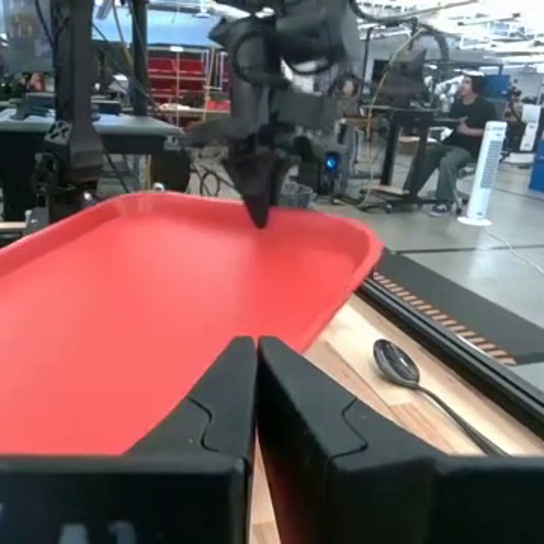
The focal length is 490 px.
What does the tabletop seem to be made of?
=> The tabletop seems to be made of light-coloured wood.
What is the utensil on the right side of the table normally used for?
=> Eating or stirring food
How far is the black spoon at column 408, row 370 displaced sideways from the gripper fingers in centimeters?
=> right 16.9
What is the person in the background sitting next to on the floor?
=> A white tower-shaped device stands on the floor next to the seated person.
